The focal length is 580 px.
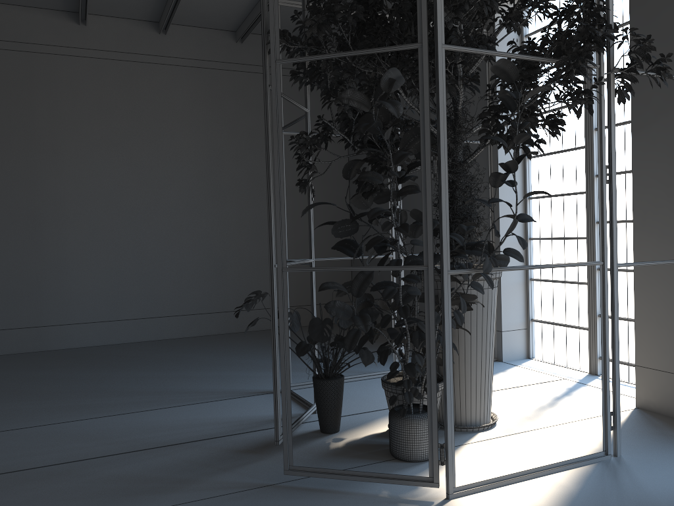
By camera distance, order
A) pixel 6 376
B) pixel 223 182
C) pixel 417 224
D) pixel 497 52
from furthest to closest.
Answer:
pixel 223 182, pixel 6 376, pixel 417 224, pixel 497 52

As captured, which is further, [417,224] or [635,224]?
[635,224]

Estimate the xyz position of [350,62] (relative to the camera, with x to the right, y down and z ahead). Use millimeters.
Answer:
(80, -1134, 3473)

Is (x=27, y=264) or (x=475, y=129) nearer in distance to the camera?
(x=475, y=129)

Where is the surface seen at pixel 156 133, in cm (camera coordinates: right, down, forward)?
(-245, -163, 795)

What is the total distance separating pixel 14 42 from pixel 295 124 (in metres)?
3.76

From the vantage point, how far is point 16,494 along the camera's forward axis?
3.13 m

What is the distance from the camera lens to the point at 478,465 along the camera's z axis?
334cm

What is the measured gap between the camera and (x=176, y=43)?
26.4 ft

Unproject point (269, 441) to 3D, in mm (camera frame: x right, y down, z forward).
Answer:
(-444, 1237, 3843)

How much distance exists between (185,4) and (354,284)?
228 inches

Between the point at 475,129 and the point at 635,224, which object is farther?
the point at 635,224

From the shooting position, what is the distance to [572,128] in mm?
5513

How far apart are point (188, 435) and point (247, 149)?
5.26m

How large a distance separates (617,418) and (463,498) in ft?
3.74

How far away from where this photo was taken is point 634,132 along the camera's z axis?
4.27 meters

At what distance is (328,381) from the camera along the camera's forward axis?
389 cm

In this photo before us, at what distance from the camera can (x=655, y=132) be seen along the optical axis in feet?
13.5

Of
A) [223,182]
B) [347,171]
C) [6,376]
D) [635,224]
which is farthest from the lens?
[223,182]

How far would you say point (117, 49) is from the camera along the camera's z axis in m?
7.73

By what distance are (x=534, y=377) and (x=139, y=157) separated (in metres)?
5.67

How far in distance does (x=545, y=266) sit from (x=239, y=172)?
5971mm

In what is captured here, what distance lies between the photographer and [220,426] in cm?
418
